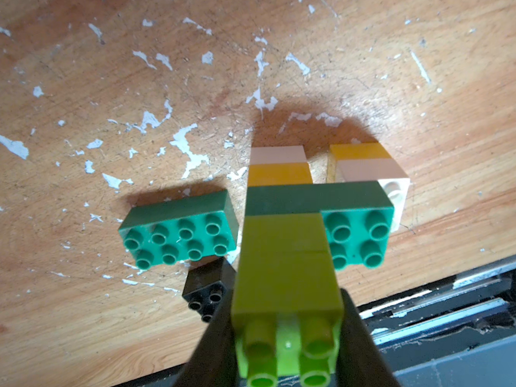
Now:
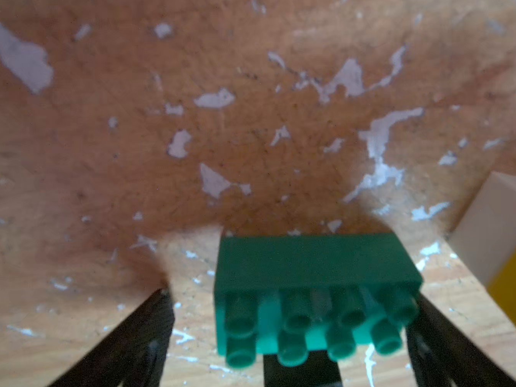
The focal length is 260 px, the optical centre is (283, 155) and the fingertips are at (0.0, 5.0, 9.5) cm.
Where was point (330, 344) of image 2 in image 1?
[188, 248]
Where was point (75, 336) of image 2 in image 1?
[84, 275]
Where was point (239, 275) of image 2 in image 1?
[132, 223]
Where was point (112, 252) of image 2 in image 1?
[82, 225]
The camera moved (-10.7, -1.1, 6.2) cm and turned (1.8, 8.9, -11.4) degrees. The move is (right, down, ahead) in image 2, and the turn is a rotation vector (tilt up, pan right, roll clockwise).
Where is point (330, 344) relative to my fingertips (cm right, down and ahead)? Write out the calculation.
In image 1: (188, 248)
Lens distortion: small
With the camera's turn undone = (188, 248) rotated by (-1.8, -8.9, 11.4) degrees = (118, 238)
Shift in x = 118 - 330 = -212 px
Pixels from centre = 118 - 283 = -165 px
Depth = (focal length · move right - pixels from centre · move ahead) / shift = (260 · (-10.7) - (-165) · 6.2) / (-212) = (-2782 - (-1023)) / (-212) = -1759 / (-212) = 8.3 cm
Right of the camera ≈ 1.5 cm
Down from the camera ≈ 5.7 cm
From the fingertips = (right, down, depth) - fingertips = (1.5, 5.7, 8.3) - (0.0, 5.0, 9.5) = (1.5, 0.7, -1.2) cm
Between the fingers? yes
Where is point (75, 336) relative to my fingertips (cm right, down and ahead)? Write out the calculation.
In image 1: (84, 275)
Lens distortion: small
With the camera's turn undone = (84, 275) rotated by (-1.8, -8.9, 11.4) degrees = (-19, 251)
Shift in x = -19 - 75 = -94 px
Pixels from centre = -19 - 283 = -302 px
Depth = (focal length · move right - pixels from centre · move ahead) / shift = (260 · (-10.7) - (-302) · 6.2) / (-94) = (-2782 - (-1872.4)) / (-94) = -909.6 / (-94) = 9.7 cm
Right of the camera ≈ -7.8 cm
Down from the camera ≈ 6.3 cm
From the fingertips = (right, down, depth) - fingertips = (-7.8, 6.3, 9.7) - (0.0, 5.0, 9.5) = (-7.8, 1.3, 0.2) cm
Between the fingers? no
